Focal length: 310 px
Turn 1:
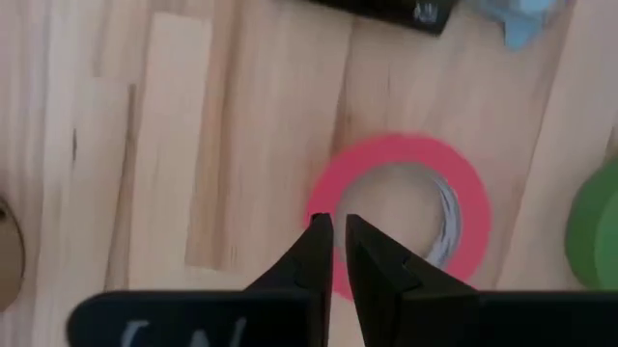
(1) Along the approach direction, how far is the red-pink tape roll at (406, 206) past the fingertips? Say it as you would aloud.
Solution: Eleven centimetres
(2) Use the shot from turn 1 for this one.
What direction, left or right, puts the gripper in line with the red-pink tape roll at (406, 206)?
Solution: Right
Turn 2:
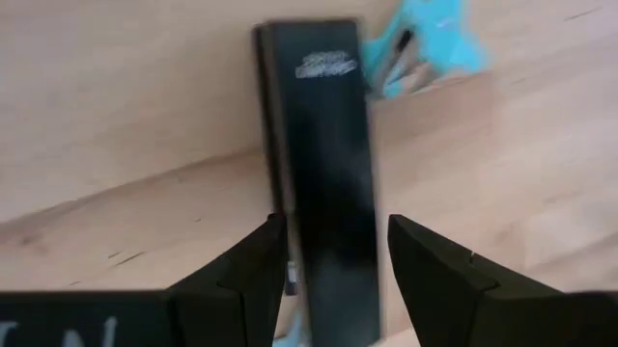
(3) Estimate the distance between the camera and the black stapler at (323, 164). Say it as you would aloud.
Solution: Ten centimetres
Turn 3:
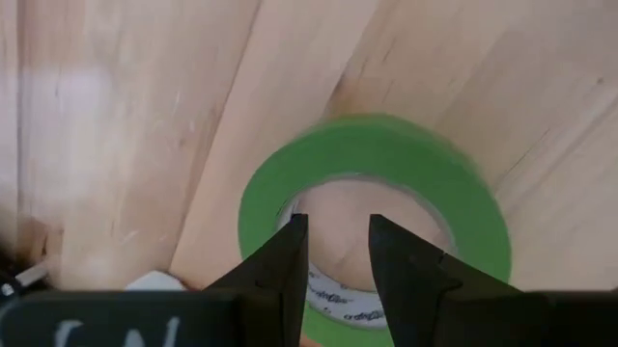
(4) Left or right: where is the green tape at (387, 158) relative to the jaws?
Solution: Right
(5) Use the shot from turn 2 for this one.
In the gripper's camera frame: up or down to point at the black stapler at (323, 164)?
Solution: Up
